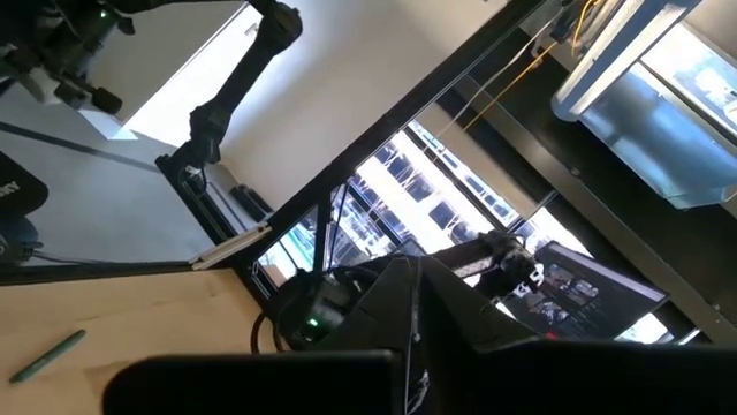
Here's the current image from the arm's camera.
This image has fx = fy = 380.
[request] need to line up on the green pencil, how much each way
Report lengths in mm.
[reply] Left 298 mm and down 184 mm.
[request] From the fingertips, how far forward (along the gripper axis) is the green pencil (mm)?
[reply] Approx. 180 mm.
